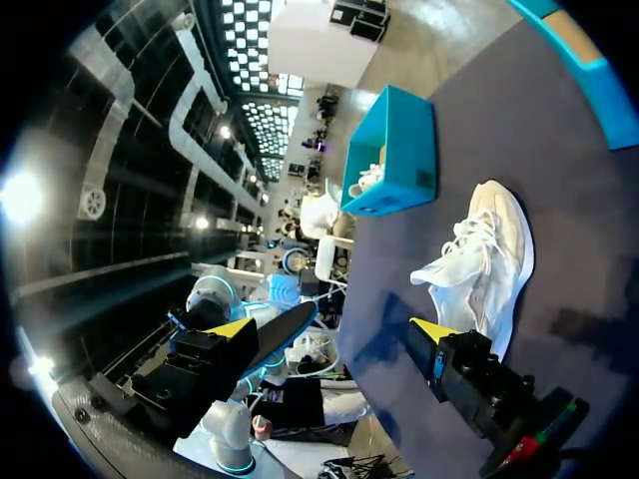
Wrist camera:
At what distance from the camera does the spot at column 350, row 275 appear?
Around 970 mm.
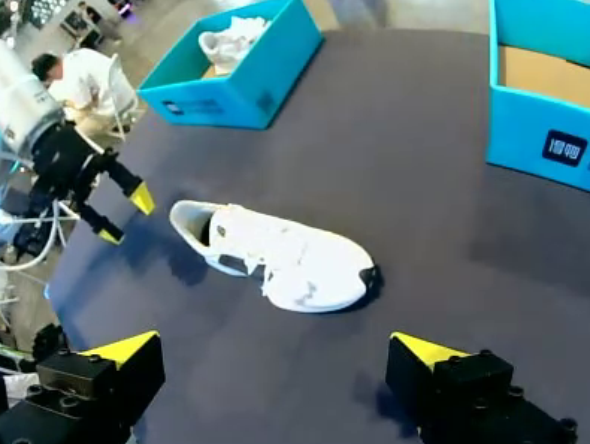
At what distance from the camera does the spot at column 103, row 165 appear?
Around 349 mm.
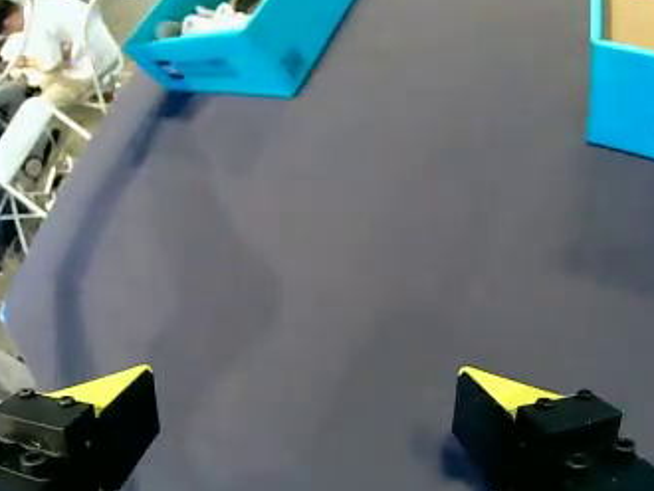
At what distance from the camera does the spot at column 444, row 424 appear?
Around 339 mm.
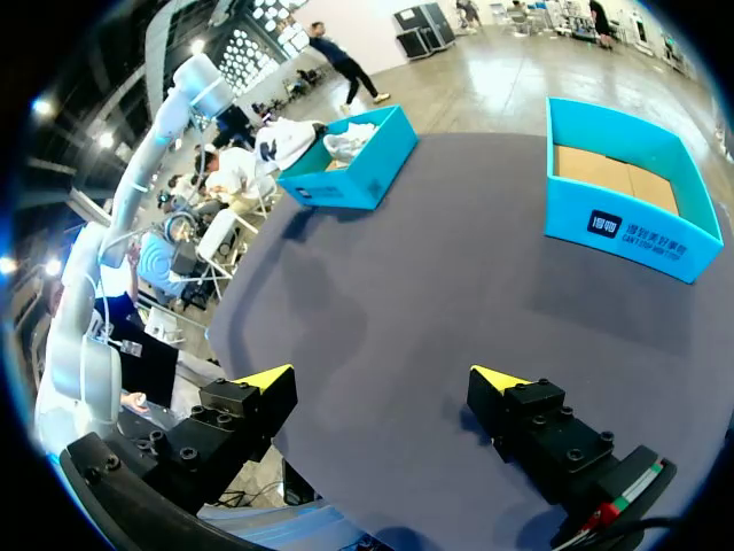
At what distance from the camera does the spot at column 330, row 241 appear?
Around 632 mm.
